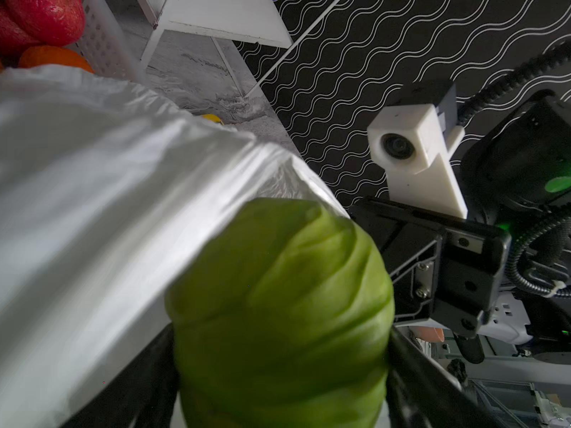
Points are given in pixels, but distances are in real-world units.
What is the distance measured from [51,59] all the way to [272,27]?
1.030 feet

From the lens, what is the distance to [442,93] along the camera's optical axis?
0.407 feet

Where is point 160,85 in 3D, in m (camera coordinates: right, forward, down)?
(-0.216, 0.397, -0.207)

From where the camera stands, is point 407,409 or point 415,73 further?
point 415,73

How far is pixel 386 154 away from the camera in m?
0.148

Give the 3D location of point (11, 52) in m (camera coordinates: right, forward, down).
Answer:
(-0.285, 0.234, -0.156)

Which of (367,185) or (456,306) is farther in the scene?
(367,185)

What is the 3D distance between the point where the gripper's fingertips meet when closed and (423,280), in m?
0.117

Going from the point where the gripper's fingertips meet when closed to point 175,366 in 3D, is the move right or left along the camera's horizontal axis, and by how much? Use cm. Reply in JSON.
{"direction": "left", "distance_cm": 3.4}

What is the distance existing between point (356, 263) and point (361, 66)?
57.6 centimetres

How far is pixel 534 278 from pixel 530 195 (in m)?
0.080

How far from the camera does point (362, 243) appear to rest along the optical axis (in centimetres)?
8.9

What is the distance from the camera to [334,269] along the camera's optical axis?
3.11 inches

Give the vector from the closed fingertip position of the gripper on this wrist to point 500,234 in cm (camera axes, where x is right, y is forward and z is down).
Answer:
(12.9, 4.8, -3.4)

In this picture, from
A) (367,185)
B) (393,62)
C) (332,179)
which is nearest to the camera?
(393,62)

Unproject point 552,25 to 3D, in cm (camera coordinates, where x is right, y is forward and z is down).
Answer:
(43.3, 37.8, -28.4)

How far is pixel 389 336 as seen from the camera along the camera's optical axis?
8.7 centimetres

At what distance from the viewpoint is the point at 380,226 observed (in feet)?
0.564

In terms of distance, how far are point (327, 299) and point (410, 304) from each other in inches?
4.89

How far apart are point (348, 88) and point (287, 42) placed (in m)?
0.198

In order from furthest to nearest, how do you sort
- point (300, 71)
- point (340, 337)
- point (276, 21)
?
point (300, 71) → point (276, 21) → point (340, 337)

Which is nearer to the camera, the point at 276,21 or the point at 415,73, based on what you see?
the point at 276,21

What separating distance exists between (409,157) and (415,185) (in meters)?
0.033

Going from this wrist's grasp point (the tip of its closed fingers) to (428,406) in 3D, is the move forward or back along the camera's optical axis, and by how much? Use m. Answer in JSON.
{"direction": "back", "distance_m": 0.023}

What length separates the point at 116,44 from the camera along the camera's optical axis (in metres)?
0.254

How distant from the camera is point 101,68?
0.269 meters

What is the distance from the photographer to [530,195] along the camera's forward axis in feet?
0.603
